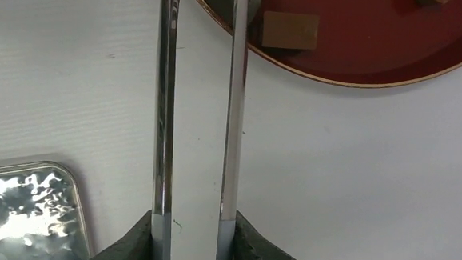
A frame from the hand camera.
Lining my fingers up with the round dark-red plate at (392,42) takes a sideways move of 13.9cm to the right.
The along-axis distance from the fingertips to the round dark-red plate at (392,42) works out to 14.5cm.
